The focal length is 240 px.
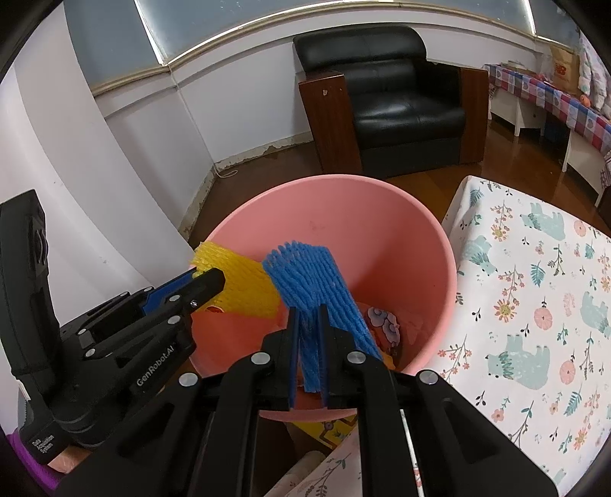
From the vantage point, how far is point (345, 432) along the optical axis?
10.18 inches

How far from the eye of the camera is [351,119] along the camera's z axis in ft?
2.716

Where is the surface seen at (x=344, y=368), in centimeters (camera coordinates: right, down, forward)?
(1.3, 4.1, 7.6)

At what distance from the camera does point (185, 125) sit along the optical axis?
130.3cm

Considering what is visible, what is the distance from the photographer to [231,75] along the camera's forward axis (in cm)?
119.2

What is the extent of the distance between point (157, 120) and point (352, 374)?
4.998 ft

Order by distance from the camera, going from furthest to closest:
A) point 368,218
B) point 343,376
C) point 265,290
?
point 368,218, point 265,290, point 343,376

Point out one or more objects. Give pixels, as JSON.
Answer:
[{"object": "floral tablecloth", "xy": [535, 306]}]

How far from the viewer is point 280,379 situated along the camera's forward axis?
2.81 inches

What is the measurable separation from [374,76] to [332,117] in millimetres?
550

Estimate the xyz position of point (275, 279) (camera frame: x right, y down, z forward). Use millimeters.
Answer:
(-20, 17, 146)

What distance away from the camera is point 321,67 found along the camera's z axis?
1037mm

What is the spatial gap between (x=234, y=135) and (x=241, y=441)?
1838 mm

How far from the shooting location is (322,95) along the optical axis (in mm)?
753

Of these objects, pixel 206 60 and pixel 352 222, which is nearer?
pixel 352 222

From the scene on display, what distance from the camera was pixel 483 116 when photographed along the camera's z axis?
0.744m

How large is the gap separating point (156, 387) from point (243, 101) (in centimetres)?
173.5

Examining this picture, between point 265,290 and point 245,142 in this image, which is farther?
point 245,142
